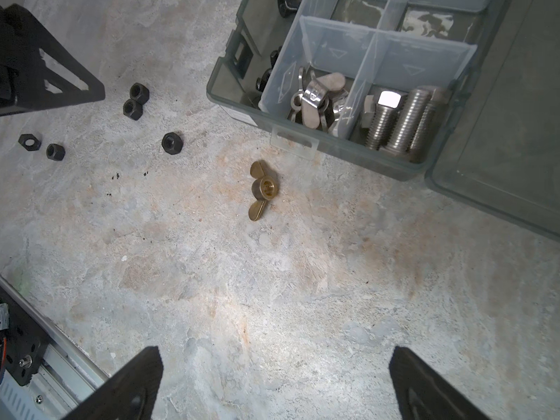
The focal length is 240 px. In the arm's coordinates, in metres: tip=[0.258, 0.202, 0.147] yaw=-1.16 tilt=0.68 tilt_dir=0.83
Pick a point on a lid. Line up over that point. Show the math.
Lid: pixel (549, 127)
Spot straight below the gripper: (318, 301)
Offset right in the image ≈ 0.181 m
Offset up in the image ≈ 0.130 m
Image right, in the arm's axes = (cos(yaw), sin(yaw)) = (cos(-1.16), sin(-1.16)) = (0.399, -0.917)
Image up, in the arm's axes = (-sin(yaw), cos(yaw)) = (0.917, 0.399)
Move = offset right × image right + offset up × image up = 0.181 × (0.399, -0.917) + 0.130 × (0.917, 0.399) = (0.191, -0.114) m
New position = tip + move = (0.258, 0.202) + (0.191, -0.114) = (0.449, 0.088) m
Distance to move = √(0.191² + (-0.114)²) = 0.222 m
Lined up already (within 0.02 m)? 0.222 ≥ 0.02, so no
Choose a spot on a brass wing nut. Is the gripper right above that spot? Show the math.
Brass wing nut: pixel (262, 190)
Spot straight below the gripper: (318, 301)
Offset right in the image ≈ -0.046 m
Offset up in the image ≈ 0.099 m
Image right, in the arm's axes = (cos(yaw), sin(yaw)) = (cos(-1.16), sin(-1.16)) = (0.399, -0.917)
Image up, in the arm's axes = (-sin(yaw), cos(yaw)) = (0.917, 0.399)
Move = offset right × image right + offset up × image up = -0.046 × (0.399, -0.917) + 0.099 × (0.917, 0.399) = (0.072, 0.082) m
New position = tip + move = (0.258, 0.202) + (0.072, 0.082) = (0.330, 0.284) m
Distance to move = √(0.072² + 0.082²) = 0.109 m
Lined up (within 0.02 m)? 0.109 ≥ 0.02, so no
